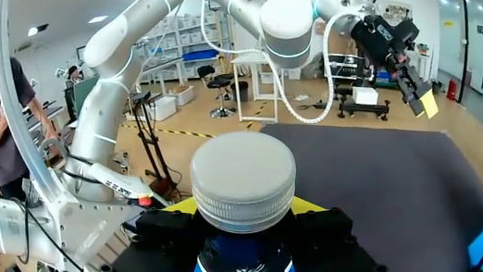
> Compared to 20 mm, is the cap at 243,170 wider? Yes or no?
Yes.
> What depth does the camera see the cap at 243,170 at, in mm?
77
